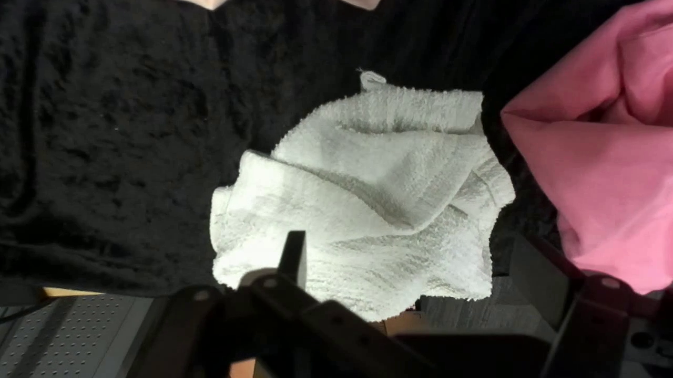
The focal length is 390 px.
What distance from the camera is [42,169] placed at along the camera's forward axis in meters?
0.245

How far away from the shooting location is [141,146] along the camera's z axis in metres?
0.241

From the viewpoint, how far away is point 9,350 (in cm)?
97.2

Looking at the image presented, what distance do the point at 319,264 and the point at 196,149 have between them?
0.106 meters

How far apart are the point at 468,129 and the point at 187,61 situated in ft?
0.530

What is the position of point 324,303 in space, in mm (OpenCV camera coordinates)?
(-4, 29, 98)

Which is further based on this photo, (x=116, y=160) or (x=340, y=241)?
(x=116, y=160)

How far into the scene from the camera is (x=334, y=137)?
8.18 inches

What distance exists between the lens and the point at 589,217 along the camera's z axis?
0.220 metres

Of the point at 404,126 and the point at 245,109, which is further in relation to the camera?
the point at 245,109

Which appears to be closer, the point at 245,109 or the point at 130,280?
the point at 245,109

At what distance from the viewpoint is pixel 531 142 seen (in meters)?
0.216

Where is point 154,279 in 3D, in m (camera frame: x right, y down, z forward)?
(-0.141, 0.068, 0.295)

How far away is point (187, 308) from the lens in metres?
0.101

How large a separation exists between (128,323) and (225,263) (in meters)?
1.041

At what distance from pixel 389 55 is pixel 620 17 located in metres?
0.116

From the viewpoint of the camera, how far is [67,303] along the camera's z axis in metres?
1.115

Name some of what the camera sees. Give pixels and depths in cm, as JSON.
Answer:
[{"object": "crumpled wht towel", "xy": [368, 205], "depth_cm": 20.9}]
